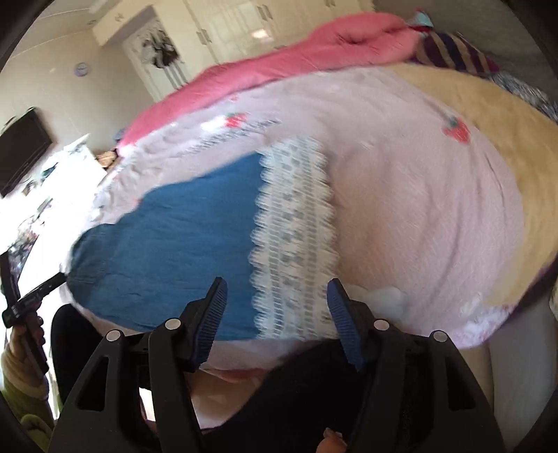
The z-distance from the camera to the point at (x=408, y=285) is 15.4 centimeters.
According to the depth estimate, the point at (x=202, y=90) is 70.6 centimeters from the camera.
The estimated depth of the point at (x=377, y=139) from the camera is 22.1 centimeters.
